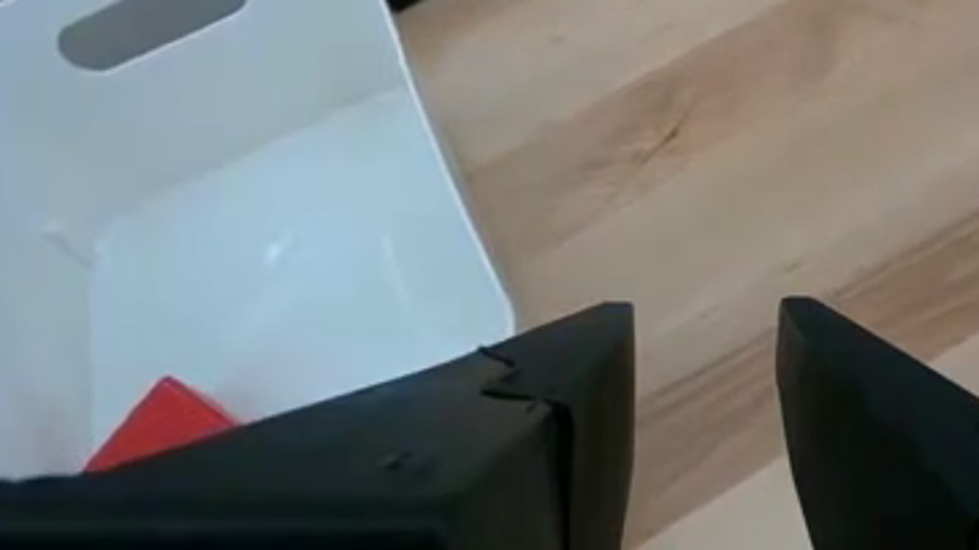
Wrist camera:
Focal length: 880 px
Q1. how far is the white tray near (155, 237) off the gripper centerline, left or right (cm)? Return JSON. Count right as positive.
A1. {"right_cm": -16.7}

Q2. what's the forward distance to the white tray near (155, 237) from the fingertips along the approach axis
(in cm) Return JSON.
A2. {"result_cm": 17.2}

